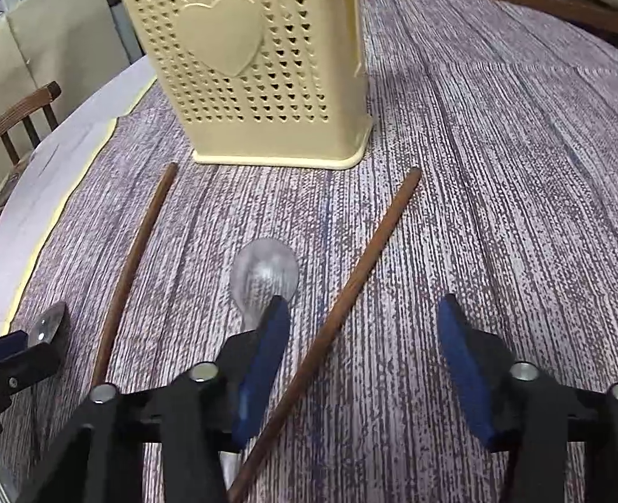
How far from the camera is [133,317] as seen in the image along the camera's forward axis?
0.615 ft

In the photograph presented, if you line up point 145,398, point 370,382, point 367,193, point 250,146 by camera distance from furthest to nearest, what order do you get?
point 250,146 > point 367,193 > point 370,382 > point 145,398

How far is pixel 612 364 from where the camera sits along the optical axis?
0.366ft

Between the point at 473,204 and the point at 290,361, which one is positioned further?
the point at 473,204

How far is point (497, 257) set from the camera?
161 mm

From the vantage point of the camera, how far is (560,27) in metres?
0.32

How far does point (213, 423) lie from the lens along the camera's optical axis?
69 mm

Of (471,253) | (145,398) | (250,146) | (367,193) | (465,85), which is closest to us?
(145,398)

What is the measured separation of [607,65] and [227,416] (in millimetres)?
447

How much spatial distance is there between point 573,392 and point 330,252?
13.8 cm

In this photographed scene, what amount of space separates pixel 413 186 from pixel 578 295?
0.363ft

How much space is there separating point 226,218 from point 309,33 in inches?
4.60

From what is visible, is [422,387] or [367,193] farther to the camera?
[367,193]

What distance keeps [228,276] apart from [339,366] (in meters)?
0.08

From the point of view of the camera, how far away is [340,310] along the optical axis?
0.534 ft

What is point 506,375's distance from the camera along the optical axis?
70 millimetres

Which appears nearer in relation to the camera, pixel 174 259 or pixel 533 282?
pixel 533 282

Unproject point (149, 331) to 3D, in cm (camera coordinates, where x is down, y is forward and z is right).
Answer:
(4.5, 18.0, -8.8)

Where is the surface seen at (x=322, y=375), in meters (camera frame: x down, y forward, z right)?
(0.053, 0.149, 0.005)

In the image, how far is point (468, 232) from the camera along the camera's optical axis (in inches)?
6.85

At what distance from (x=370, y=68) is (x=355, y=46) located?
0.395 feet

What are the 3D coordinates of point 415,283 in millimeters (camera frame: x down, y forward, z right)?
(16, 164, 50)

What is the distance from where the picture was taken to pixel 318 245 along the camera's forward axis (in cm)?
19.0
